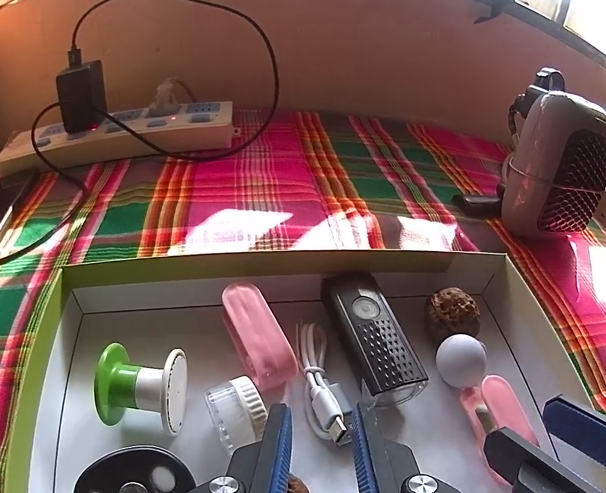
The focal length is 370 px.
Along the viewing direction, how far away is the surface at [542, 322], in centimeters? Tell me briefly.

In camera coordinates, the surface at [542, 322] has a depth of 16.1 centimeters.

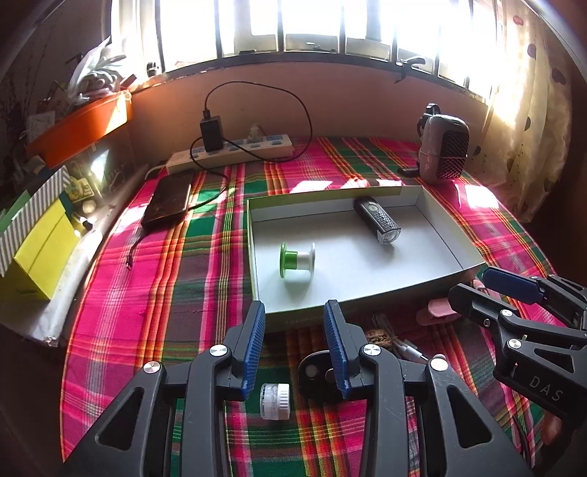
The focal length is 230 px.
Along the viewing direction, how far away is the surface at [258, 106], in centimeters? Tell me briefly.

In camera coordinates, the surface at [258, 106] has a depth of 44.1 centimeters.

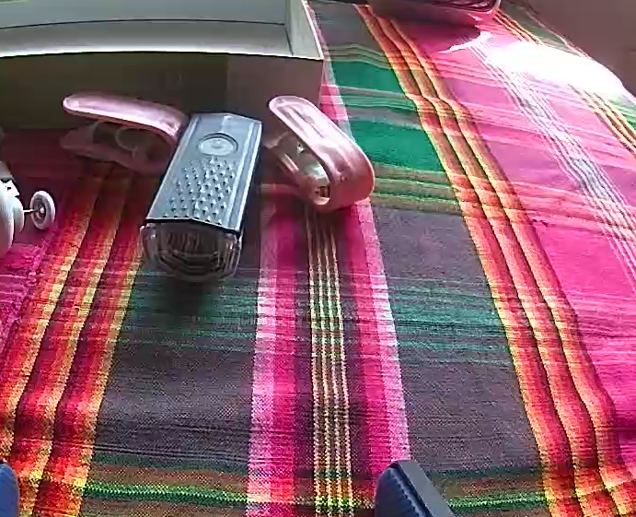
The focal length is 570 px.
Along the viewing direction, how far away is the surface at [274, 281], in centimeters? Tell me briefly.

In camera coordinates, the surface at [274, 281] has a depth of 16.9 centimeters.

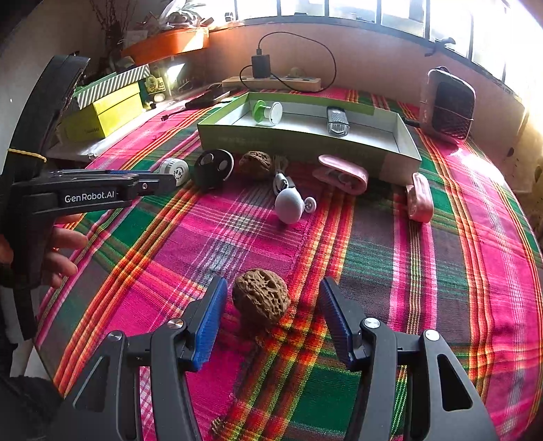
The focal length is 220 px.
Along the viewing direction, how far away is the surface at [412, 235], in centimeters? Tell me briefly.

In camera coordinates, the surface at [412, 235] has a depth of 14.9 centimeters.

